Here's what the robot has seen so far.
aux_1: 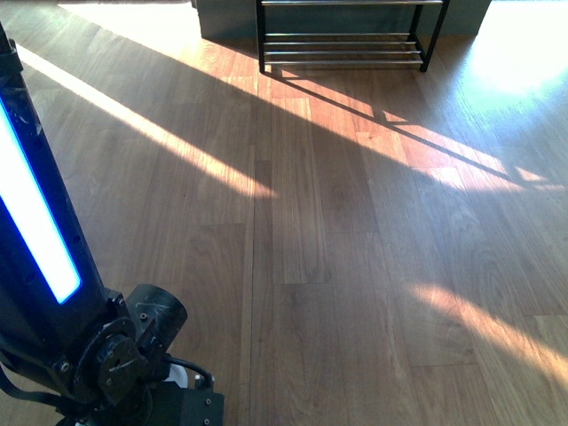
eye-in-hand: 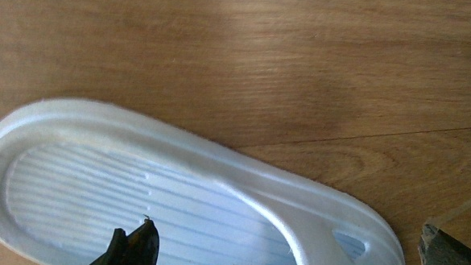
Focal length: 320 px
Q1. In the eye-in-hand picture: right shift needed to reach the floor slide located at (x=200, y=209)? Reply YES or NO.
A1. NO

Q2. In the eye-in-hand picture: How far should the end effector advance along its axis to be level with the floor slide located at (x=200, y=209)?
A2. 4.3 centimetres

